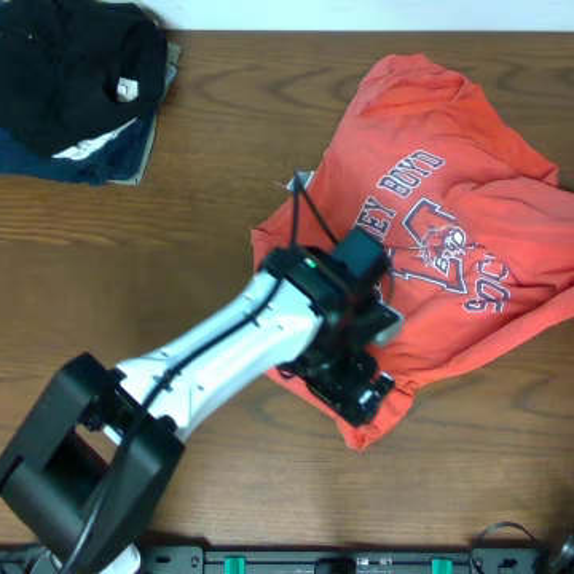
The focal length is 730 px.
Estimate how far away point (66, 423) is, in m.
0.444
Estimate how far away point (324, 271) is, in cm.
60.8
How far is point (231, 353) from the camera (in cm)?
50.9
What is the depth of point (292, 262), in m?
0.601
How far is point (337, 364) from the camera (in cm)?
72.2
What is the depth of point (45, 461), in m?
0.451
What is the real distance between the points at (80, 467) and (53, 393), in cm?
5.6
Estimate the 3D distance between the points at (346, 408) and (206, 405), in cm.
27.1
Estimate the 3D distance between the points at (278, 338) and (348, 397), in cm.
20.6
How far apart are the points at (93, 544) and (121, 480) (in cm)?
4.6
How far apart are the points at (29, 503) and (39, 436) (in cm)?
4.4
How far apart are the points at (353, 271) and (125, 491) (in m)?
0.311
